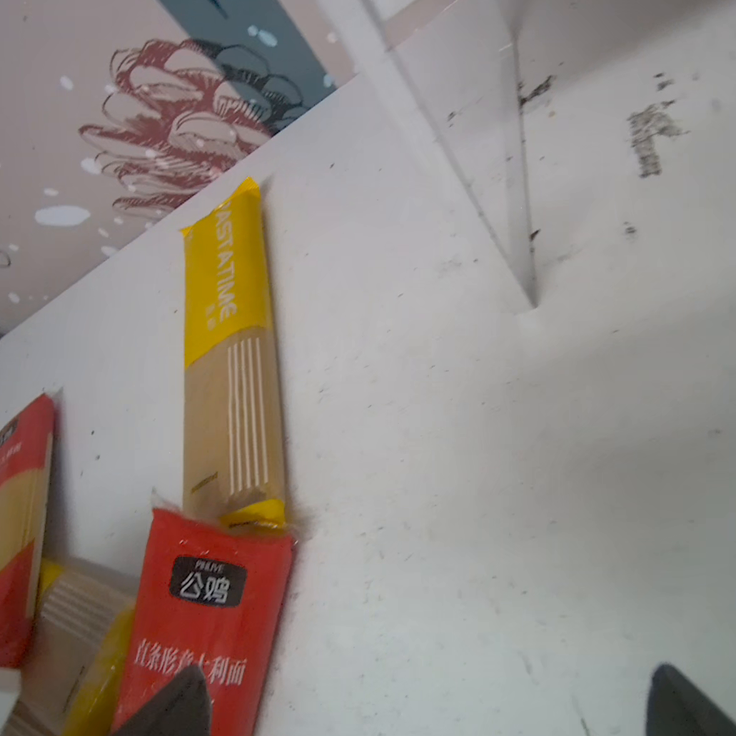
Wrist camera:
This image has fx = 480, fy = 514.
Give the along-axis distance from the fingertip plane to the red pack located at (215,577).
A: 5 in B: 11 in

A: 5 in

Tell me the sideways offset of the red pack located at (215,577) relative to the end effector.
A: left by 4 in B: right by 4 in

A: left by 4 in

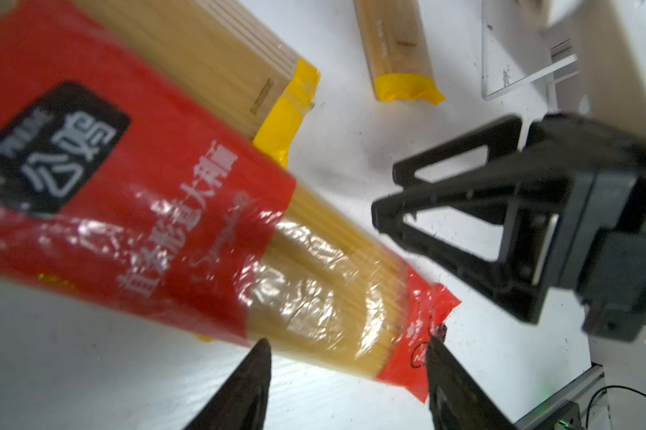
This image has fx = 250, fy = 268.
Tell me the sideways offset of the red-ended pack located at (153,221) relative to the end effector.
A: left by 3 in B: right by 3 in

A: left by 3 in

